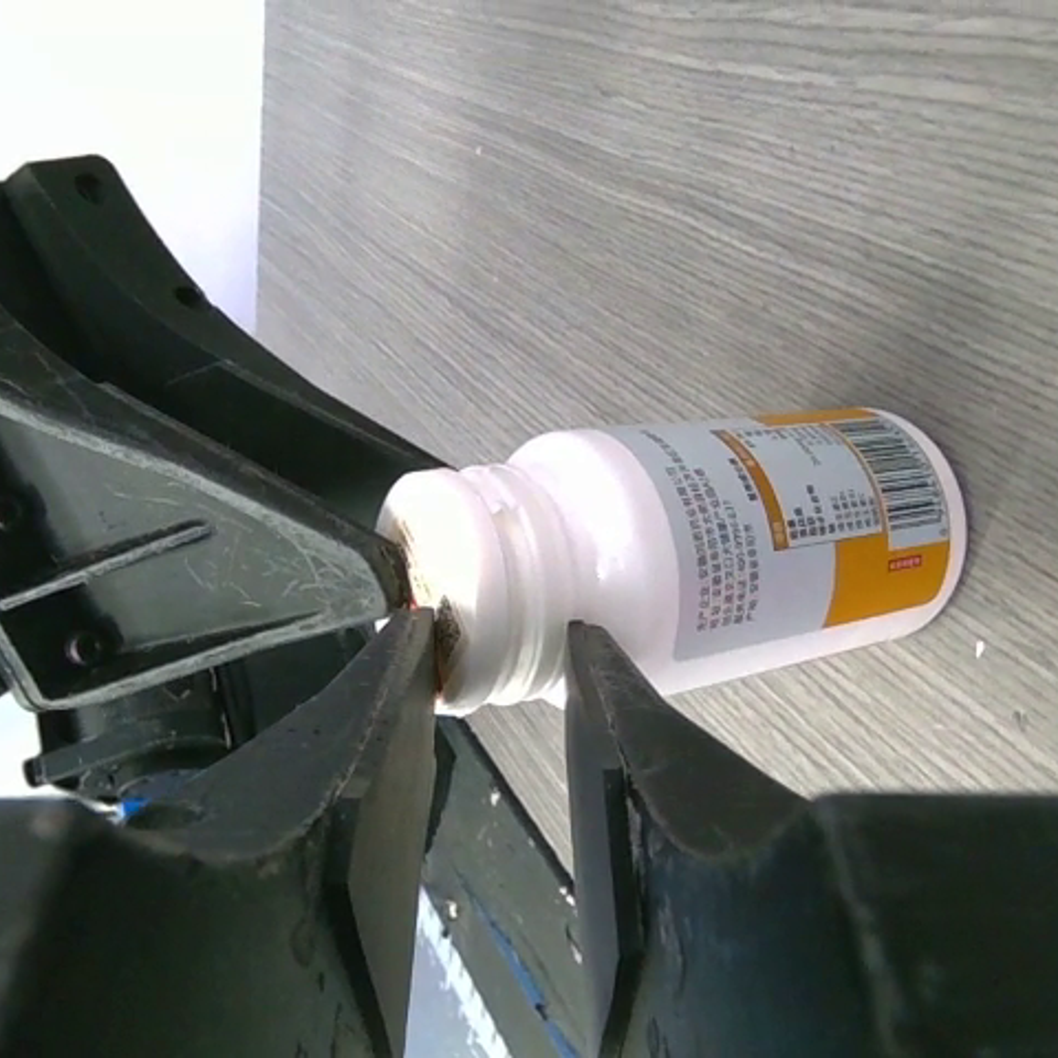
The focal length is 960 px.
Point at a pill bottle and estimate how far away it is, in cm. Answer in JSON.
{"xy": [746, 538], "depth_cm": 15.6}
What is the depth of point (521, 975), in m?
0.378
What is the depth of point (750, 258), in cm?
22.6
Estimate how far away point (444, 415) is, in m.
0.382
